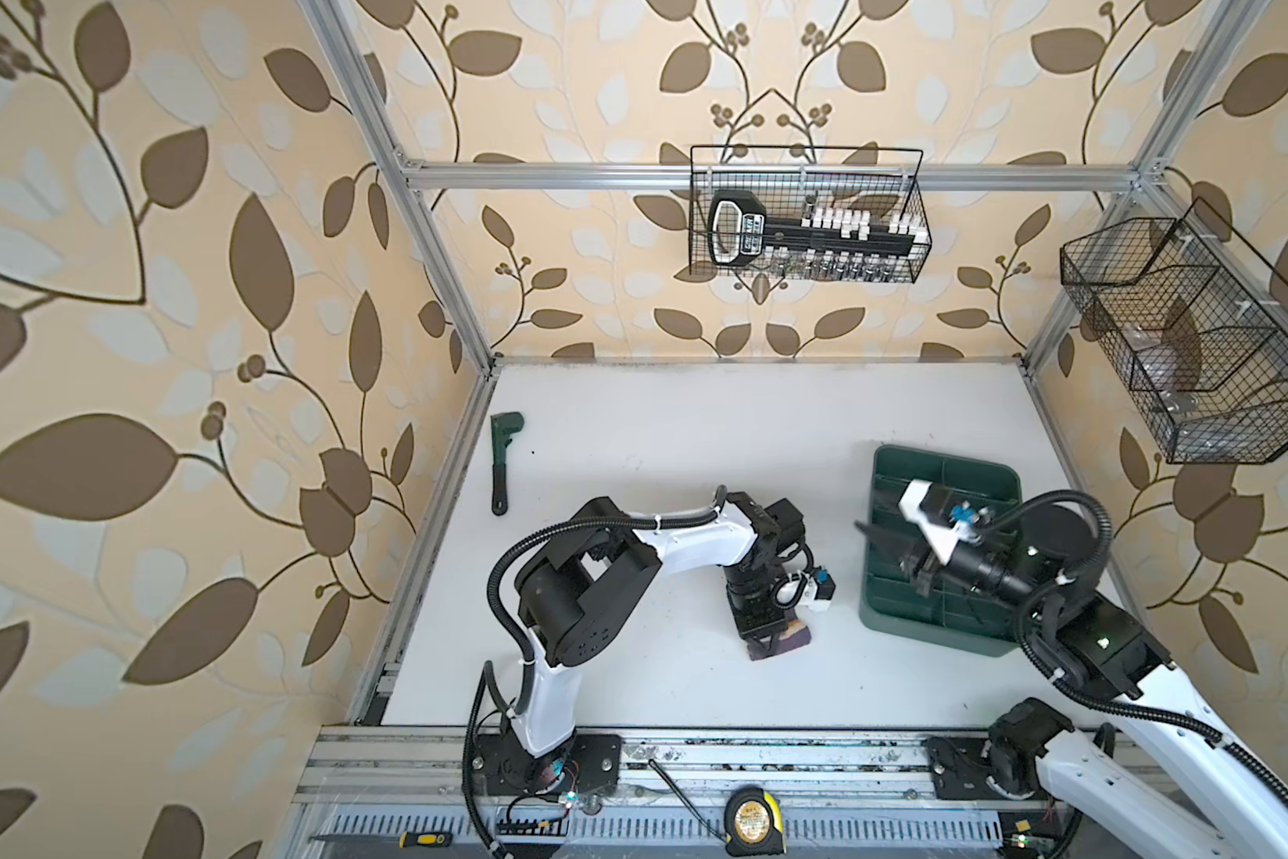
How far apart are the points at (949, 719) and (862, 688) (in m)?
0.125
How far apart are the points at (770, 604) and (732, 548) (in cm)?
17.7
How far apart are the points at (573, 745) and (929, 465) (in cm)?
67.4
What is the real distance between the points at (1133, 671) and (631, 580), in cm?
44.1
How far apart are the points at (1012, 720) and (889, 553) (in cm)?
25.4
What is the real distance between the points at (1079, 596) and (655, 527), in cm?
37.3
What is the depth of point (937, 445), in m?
1.096
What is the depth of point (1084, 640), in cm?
51.3
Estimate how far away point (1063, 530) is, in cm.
50.6
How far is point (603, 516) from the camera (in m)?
0.538
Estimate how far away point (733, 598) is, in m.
0.771
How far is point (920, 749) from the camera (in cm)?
77.3
